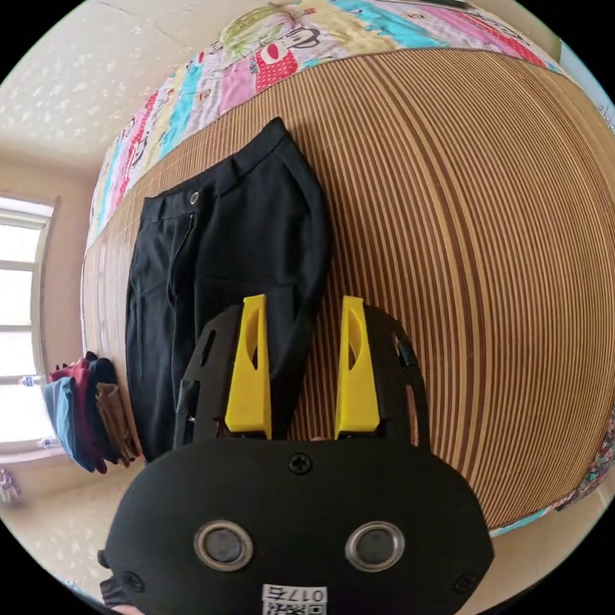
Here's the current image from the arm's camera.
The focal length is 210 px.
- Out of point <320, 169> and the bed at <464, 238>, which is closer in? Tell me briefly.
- Should be the bed at <464, 238>.
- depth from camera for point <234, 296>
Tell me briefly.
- 251 mm from the camera.
